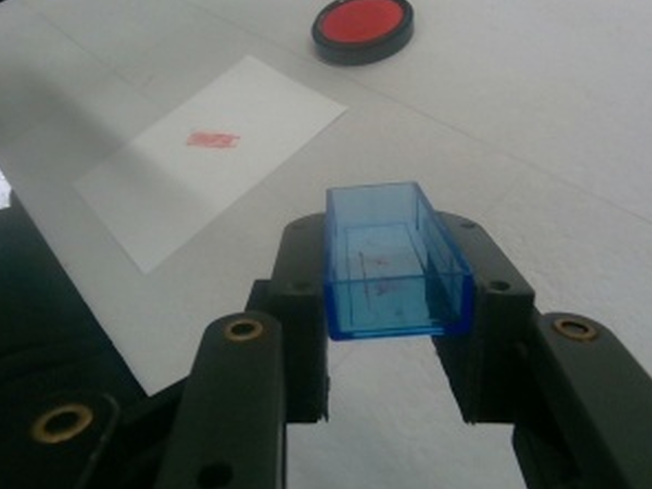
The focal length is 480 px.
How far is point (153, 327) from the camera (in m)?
0.226
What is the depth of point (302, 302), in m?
0.077
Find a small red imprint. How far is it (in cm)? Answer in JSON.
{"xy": [205, 139], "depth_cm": 30.0}
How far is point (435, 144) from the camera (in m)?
0.256
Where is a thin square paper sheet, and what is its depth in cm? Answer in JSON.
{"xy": [159, 188], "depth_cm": 28.2}
